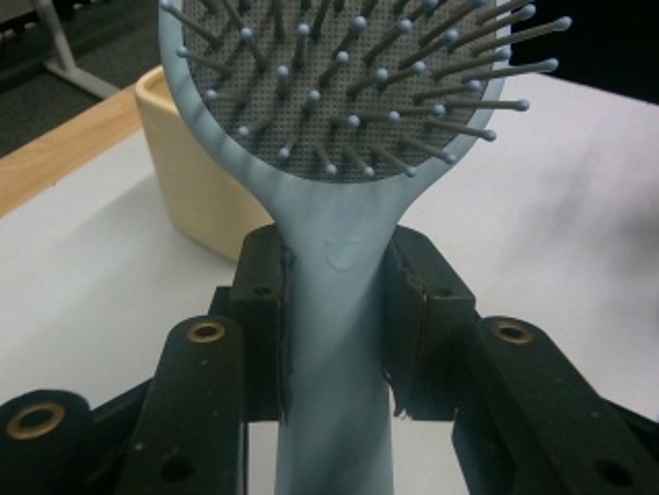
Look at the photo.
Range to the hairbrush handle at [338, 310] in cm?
9.2 cm
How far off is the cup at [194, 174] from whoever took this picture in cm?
24.7 cm
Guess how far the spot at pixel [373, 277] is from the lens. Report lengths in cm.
9.3 cm
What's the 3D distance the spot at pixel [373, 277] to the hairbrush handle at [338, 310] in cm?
1.0 cm
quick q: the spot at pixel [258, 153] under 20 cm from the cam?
yep
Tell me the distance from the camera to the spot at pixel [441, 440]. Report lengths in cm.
23.4 cm
